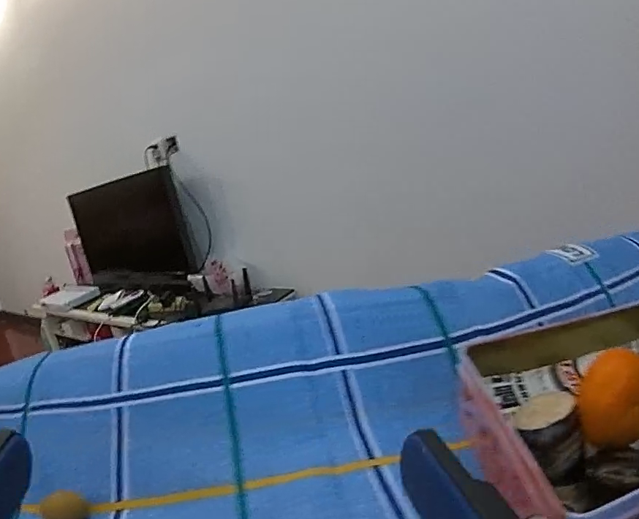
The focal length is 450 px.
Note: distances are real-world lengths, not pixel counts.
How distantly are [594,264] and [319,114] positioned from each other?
3.793ft

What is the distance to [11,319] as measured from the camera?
341.3 centimetres

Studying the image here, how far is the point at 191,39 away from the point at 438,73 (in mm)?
923

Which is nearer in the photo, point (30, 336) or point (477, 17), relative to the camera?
point (477, 17)

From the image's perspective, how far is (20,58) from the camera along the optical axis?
6.899 feet

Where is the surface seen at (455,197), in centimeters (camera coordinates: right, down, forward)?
(39.8, -18.0, 124.7)

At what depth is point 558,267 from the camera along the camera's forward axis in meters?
0.335

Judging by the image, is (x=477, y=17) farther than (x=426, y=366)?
Yes

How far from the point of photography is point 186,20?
4.861ft

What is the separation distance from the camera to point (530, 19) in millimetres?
966

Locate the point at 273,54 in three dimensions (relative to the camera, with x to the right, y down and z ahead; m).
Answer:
(-0.120, -0.680, 1.373)

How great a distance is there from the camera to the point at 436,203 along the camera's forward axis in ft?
4.201

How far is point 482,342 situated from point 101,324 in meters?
1.831

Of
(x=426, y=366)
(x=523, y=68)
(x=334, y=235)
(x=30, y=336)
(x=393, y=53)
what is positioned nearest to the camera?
(x=426, y=366)

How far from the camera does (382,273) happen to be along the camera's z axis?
144.2cm

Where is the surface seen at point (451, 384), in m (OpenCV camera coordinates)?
(0.092, 0.080, 0.285)

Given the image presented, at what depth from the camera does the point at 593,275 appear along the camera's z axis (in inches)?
12.83

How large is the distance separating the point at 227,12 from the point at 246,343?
145.4 centimetres

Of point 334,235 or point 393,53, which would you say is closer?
point 393,53

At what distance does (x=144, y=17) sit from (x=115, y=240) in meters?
1.021

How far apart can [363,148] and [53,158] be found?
186.9 centimetres

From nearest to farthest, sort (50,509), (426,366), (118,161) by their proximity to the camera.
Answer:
(50,509)
(426,366)
(118,161)

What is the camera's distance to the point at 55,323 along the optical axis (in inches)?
81.28
